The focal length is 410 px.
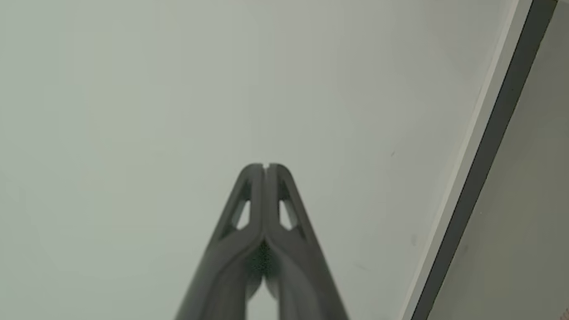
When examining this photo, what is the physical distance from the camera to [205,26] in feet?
1.966

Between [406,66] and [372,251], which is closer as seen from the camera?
[406,66]

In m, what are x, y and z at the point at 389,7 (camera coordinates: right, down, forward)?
(0.157, -0.231, 0.615)

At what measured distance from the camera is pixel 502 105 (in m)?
0.713

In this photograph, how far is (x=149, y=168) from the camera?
70.9cm

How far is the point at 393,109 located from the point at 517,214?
0.919ft

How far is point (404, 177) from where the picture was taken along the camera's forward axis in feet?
2.560

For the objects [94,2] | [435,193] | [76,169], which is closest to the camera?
[94,2]

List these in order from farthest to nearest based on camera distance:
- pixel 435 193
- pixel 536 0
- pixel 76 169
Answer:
1. pixel 435 193
2. pixel 76 169
3. pixel 536 0

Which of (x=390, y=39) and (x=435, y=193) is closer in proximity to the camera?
(x=390, y=39)

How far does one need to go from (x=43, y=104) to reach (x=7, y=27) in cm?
12.3

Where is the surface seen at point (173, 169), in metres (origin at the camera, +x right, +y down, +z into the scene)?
(-0.198, 0.017, 0.715)

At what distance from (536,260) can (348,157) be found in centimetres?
34.3

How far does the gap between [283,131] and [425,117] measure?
25.0 centimetres

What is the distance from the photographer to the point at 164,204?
0.751 m

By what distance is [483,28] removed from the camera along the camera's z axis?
0.649 meters

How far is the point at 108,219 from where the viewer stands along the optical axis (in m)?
0.752

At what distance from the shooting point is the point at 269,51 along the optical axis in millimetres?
630

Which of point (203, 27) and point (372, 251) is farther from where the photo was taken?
point (372, 251)

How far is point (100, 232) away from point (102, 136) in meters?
0.207

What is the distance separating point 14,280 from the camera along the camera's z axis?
796mm

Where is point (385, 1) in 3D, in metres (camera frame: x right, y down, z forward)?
(0.150, -0.238, 0.610)

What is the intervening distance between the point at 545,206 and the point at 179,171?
23.81 inches
